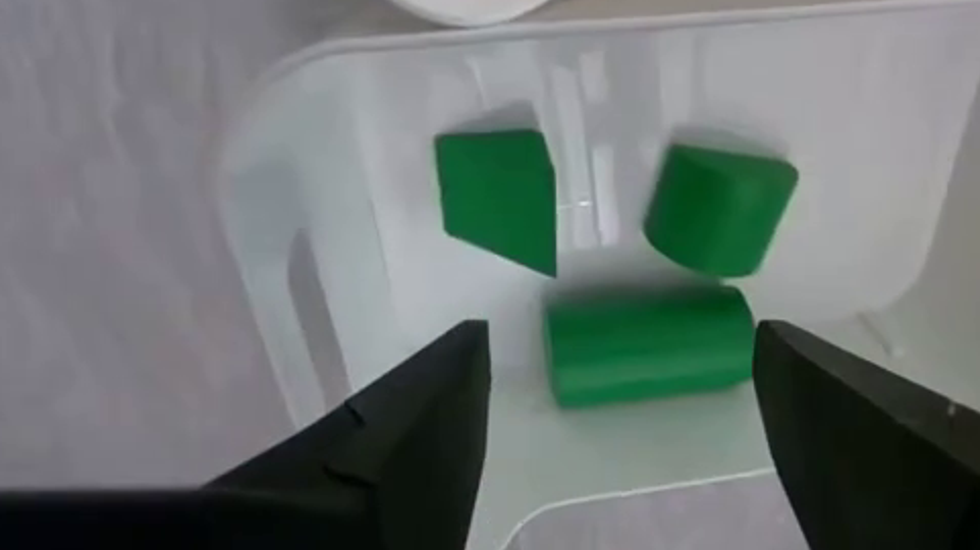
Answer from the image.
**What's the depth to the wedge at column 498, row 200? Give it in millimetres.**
181 millimetres

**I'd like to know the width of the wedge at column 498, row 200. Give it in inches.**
1.3 inches

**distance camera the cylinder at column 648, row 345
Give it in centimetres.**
20.1 centimetres

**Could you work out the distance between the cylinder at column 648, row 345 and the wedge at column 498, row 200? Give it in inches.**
2.6 inches

